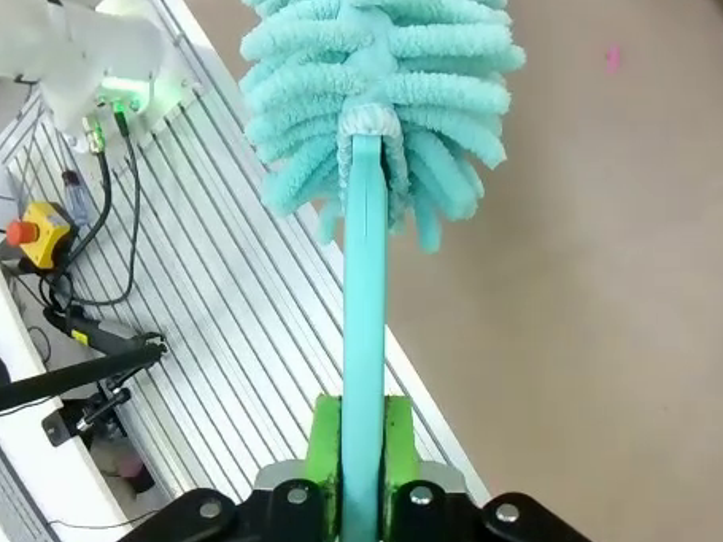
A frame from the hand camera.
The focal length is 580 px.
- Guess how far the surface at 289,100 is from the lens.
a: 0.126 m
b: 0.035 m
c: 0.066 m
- a
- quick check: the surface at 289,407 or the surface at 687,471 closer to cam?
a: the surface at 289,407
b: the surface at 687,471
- b
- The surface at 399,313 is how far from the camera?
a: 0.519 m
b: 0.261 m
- a
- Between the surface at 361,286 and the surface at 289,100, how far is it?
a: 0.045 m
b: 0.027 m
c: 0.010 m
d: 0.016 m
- a
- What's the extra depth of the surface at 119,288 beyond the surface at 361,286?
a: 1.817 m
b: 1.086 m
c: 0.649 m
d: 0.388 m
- c
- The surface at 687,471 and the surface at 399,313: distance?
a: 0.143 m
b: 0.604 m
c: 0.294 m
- c
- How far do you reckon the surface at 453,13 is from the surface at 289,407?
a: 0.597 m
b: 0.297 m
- a
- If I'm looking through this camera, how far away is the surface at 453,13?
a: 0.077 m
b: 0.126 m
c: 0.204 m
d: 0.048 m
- b
